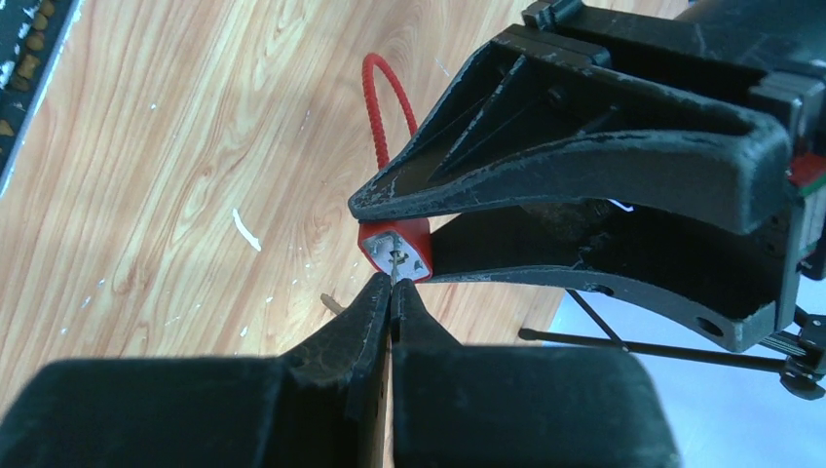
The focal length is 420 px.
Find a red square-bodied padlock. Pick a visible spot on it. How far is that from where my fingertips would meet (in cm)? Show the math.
Where the fingertips would meet: at (392, 282), depth ≈ 14.9 cm
Red square-bodied padlock: at (380, 234), depth ≈ 15.0 cm
Ahead = object depth - fingertip depth = 15.0 - 14.9 = 0.1 cm
Right of the fingertips ≈ -0.4 cm
Down from the fingertips ≈ -1.7 cm
Straight-line distance = √(ahead² + right² + down²) = √(0.1² + (-0.4)² + (-1.7)²) = 1.7 cm
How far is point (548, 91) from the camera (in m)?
0.12
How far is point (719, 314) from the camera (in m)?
0.11
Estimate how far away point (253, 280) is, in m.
0.27
